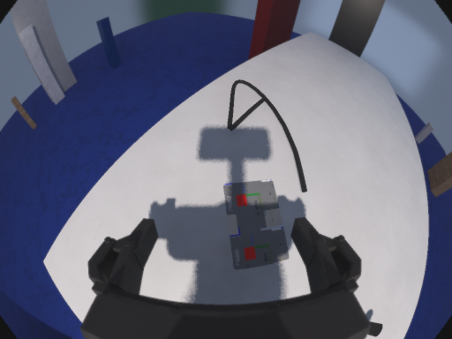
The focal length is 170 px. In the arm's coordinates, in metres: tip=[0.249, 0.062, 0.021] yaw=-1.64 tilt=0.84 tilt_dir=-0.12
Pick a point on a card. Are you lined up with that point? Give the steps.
Card: at (254, 224)
Where the gripper would land if lowered vertically: (221, 237)
Offset right in the image ≈ 0.031 m
Offset up in the image ≈ 0.012 m
Image right, in the arm's axes = (cos(yaw), sin(yaw)) = (cos(-1.64), sin(-1.64)) = (-0.069, -0.998)
Image up, in the arm's axes = (-sin(yaw), cos(yaw)) = (0.998, -0.069)
Move = offset right · image right + offset up · image up = 0.031 · (-0.069, -0.998) + 0.012 · (0.998, -0.069) = (0.010, -0.032) m
Goal = tip + move = (0.249, 0.062) + (0.010, -0.032) = (0.259, 0.030) m
Distance to move = √(0.010² + (-0.032)²) = 0.034 m
Lined up (within 0.02 m)? 0.034 ≥ 0.02, so no
